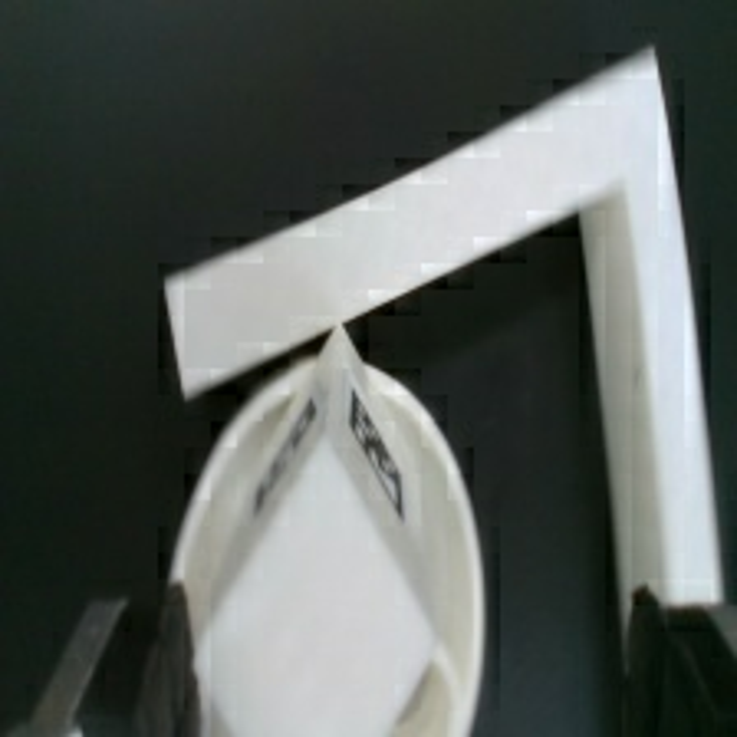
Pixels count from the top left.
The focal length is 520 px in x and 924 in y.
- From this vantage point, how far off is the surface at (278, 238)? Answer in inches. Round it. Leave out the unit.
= 6
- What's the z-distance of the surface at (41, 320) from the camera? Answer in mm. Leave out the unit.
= 177
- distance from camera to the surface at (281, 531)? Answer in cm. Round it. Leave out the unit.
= 10
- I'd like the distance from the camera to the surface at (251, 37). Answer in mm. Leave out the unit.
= 187
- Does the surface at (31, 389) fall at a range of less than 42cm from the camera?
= Yes
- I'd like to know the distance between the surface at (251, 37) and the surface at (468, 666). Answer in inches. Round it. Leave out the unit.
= 6
